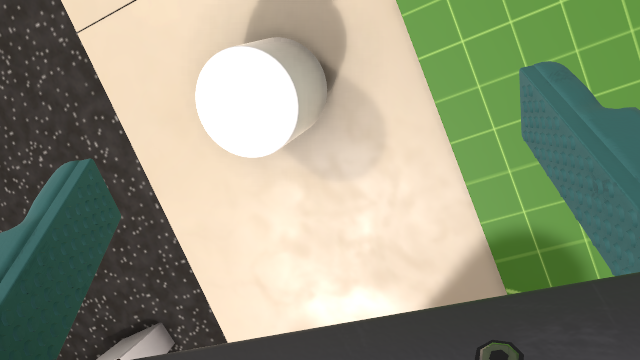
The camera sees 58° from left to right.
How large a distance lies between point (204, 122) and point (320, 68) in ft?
0.24

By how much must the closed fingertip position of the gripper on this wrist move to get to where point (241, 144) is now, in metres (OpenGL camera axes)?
(-0.039, 0.010, -0.161)

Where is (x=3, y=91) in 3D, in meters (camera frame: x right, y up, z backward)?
(-0.875, 0.245, -1.598)

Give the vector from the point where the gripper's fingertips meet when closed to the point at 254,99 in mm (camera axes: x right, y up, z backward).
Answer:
(-31, 33, -151)

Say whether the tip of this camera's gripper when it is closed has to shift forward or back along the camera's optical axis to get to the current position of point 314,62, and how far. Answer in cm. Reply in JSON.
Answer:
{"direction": "forward", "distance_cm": 17.9}

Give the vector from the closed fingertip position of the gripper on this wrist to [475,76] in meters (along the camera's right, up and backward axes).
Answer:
(0.087, 0.047, -0.159)

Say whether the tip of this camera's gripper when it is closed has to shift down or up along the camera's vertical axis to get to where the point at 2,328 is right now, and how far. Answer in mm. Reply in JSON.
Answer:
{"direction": "down", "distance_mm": 36}

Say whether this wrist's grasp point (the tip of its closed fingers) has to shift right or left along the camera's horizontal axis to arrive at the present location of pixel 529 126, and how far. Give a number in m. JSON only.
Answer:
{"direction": "right", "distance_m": 0.054}

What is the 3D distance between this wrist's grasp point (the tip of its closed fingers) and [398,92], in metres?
0.19

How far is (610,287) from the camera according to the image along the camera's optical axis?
0.06 meters

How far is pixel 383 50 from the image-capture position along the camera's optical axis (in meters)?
0.32

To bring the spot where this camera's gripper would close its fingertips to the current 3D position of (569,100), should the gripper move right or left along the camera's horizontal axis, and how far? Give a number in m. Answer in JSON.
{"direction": "right", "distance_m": 0.056}

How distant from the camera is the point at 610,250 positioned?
10.5 centimetres

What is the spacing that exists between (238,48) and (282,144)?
0.05 meters

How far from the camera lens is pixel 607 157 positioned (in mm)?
103

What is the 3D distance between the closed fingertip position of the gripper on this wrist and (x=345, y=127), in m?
0.20

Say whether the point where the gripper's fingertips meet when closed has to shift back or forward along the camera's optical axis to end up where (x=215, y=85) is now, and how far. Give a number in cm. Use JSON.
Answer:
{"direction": "forward", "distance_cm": 15.5}

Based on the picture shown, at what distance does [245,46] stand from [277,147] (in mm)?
55

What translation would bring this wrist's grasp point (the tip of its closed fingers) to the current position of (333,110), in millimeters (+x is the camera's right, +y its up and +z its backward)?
(12, 33, -192)

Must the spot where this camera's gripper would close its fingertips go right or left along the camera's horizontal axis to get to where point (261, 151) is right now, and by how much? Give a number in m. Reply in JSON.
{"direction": "left", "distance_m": 0.028}
